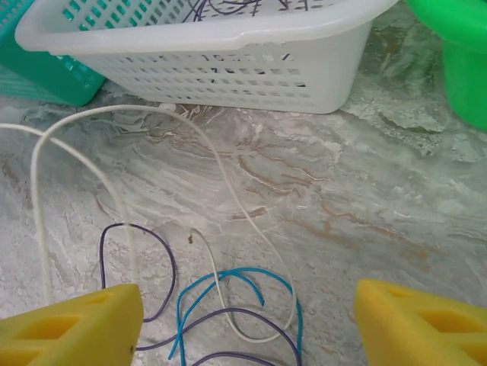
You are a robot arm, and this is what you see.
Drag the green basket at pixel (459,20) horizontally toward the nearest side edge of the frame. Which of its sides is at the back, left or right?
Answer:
left
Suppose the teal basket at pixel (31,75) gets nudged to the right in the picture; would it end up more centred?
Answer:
yes
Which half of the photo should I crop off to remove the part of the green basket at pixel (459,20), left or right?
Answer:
right
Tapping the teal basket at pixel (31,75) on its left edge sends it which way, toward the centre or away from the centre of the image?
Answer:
toward the centre
